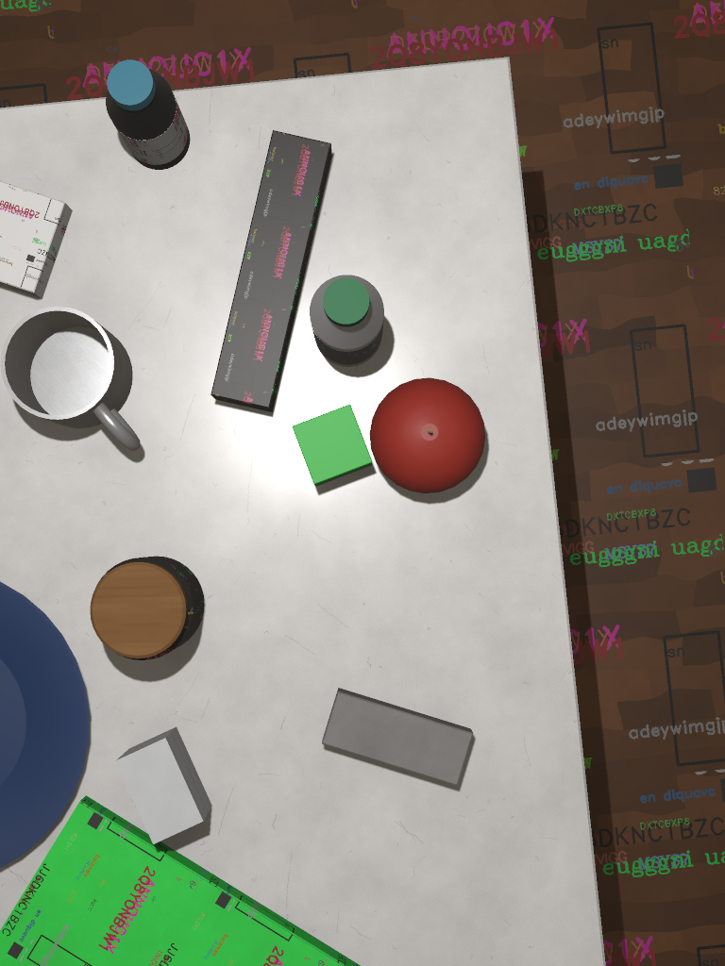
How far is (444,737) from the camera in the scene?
1050 mm

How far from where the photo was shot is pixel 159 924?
1049mm

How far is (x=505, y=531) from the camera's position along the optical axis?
1.083 meters

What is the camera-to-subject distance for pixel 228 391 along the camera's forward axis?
105.0 cm

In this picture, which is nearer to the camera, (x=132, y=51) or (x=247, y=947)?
(x=247, y=947)

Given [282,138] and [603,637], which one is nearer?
[282,138]

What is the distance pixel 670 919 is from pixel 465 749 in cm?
82.3

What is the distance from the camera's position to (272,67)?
1783mm

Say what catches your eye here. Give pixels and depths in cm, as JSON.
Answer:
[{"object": "jar", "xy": [146, 607], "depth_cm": 98.5}, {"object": "cube", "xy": [332, 445], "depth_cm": 104.0}]

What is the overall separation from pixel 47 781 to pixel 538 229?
98.9 centimetres

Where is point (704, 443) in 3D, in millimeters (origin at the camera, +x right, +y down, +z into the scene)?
(413, -47, 1766)

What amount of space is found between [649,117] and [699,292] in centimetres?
22.3

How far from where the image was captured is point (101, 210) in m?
1.092

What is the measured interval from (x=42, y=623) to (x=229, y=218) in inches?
12.96

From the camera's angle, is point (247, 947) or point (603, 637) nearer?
point (247, 947)

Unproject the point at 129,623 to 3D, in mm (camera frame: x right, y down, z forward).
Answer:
(-157, 94, 985)

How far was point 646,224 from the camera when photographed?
1775 millimetres

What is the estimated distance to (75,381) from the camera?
3.553ft
